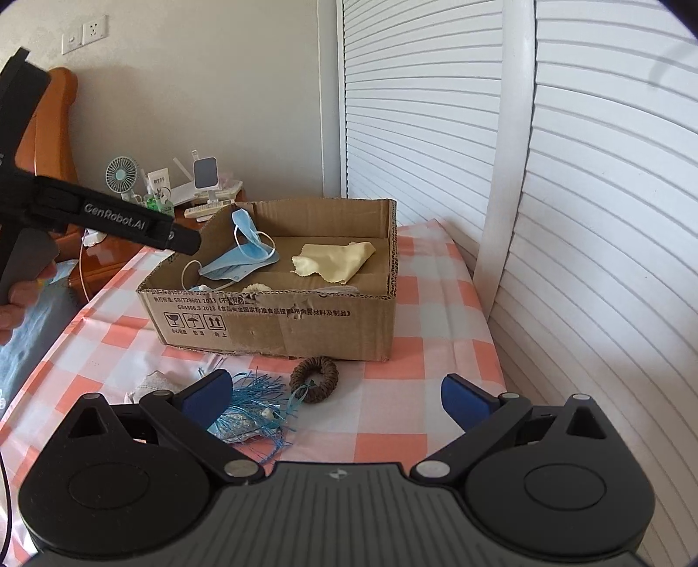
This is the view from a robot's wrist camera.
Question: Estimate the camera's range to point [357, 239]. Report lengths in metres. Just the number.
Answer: 0.489

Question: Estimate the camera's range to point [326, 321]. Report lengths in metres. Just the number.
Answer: 0.274

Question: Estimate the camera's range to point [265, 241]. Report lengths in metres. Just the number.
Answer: 0.494

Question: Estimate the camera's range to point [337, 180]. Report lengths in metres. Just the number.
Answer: 1.077

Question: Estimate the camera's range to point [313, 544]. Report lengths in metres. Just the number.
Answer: 0.038

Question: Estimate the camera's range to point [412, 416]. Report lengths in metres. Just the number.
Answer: 0.251

